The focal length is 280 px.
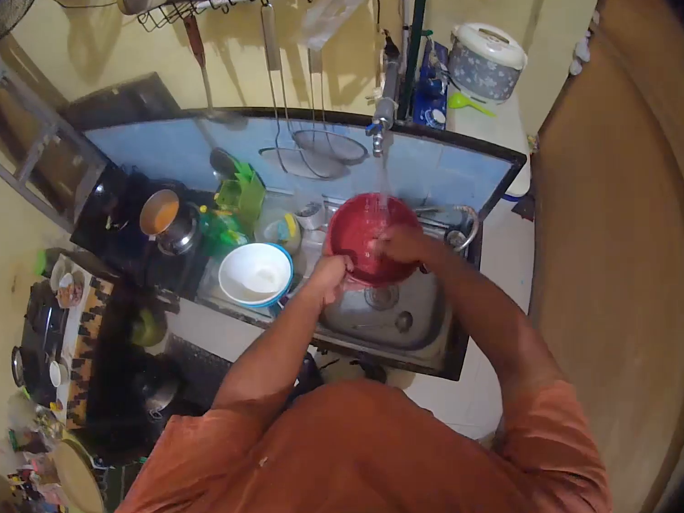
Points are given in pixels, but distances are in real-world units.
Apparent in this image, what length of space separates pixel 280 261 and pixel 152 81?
0.657 metres

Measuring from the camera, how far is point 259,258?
2.302 ft

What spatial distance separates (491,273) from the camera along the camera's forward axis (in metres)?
1.340

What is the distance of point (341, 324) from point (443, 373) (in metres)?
0.350

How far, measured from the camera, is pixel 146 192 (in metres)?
0.956

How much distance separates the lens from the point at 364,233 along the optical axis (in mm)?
609

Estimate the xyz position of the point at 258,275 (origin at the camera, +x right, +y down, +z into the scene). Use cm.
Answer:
(-21.3, 4.9, 69.7)

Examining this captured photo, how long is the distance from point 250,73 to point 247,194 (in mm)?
354

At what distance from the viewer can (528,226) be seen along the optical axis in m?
1.465

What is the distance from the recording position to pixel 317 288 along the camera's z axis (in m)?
0.479

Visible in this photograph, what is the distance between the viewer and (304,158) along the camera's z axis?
578 millimetres

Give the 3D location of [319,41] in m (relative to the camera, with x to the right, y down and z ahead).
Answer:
(-0.023, -0.292, 0.302)

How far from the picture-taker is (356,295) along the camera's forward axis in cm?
86.4

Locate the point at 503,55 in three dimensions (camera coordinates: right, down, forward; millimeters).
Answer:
(500, -584, 570)

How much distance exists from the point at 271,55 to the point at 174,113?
0.483 meters

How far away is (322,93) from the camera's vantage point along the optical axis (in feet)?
1.893

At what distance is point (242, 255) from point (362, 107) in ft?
1.539

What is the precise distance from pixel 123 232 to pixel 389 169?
3.649ft
